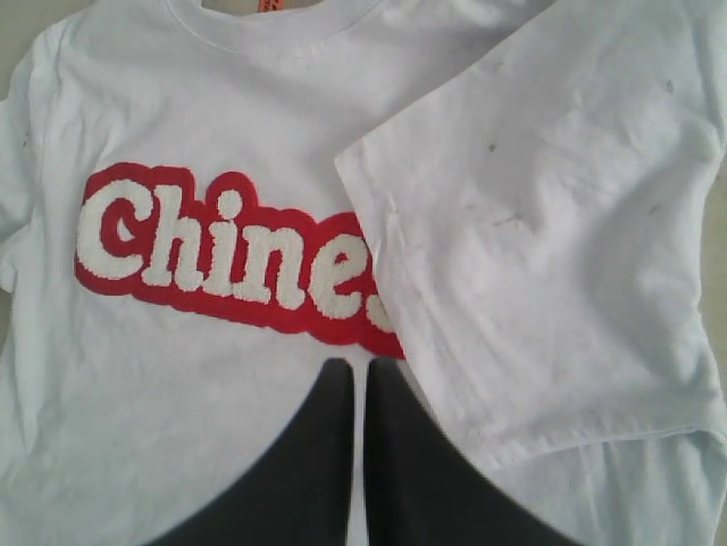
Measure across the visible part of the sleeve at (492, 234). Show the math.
Physical size ≈ 14.4 cm
Edge pixels: (365, 234), (700, 234)
Size in the image = 700 - 365 = 335 px
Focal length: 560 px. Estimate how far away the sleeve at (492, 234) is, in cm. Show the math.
Distance = focal length × physical size / size in the image = 560 × 14.4 / 335 = 24.1 cm
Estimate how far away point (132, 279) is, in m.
0.370
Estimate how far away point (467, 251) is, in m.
0.254
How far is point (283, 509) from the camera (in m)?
0.066
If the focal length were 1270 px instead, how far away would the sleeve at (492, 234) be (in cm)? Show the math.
Distance = focal length × physical size / size in the image = 1270 × 14.4 / 335 = 54.6 cm
